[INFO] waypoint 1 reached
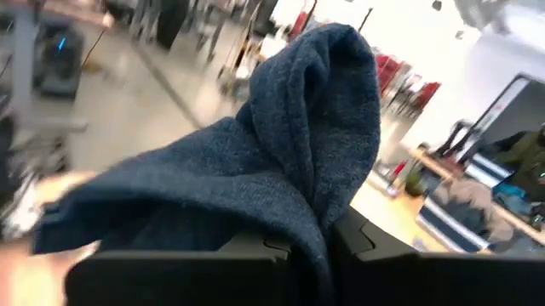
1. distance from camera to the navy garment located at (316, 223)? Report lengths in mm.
Approx. 77 millimetres.
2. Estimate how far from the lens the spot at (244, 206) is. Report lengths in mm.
Approx. 74 millimetres.
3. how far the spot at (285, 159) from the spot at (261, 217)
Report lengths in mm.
Approx. 24 millimetres.
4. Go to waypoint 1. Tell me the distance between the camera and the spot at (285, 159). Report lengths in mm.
Approx. 87 millimetres.
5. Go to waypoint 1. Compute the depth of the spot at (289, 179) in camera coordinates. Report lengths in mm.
Approx. 87 millimetres.
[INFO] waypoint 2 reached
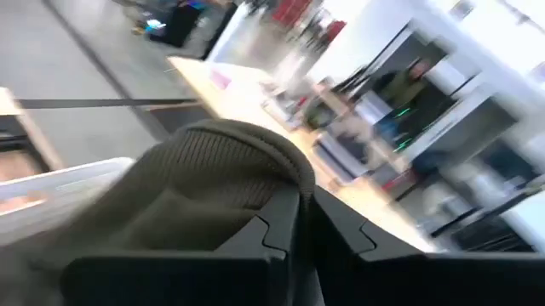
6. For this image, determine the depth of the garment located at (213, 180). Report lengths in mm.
Approx. 109 millimetres.
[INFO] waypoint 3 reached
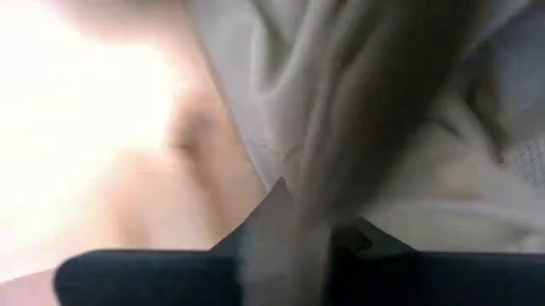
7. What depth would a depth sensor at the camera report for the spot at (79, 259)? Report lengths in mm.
Approx. 35 millimetres.
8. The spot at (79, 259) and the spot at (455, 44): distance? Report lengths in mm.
Approx. 187 millimetres.
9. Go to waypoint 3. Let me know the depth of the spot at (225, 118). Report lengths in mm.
Approx. 133 millimetres.
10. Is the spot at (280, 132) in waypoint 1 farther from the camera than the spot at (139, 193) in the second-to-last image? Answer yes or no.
No.
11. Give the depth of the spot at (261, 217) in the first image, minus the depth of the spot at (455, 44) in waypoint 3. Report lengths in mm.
-81 millimetres.
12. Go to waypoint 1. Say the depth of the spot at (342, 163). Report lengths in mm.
Approx. 86 millimetres.
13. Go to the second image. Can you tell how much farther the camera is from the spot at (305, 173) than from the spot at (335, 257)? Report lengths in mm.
Approx. 30 millimetres.
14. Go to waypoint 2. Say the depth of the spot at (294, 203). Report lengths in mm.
Approx. 83 millimetres.
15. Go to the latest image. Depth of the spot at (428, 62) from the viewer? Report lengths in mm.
Approx. 151 millimetres.
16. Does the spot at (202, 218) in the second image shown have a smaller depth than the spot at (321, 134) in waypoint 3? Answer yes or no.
Yes.
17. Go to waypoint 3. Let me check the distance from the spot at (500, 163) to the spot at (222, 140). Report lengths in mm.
Approx. 160 millimetres.
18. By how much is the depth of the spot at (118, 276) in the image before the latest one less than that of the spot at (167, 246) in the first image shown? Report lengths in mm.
56 millimetres.
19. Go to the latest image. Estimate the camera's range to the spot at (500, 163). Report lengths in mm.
Approx. 160 millimetres.
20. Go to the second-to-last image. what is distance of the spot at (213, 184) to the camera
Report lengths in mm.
Approx. 109 millimetres.
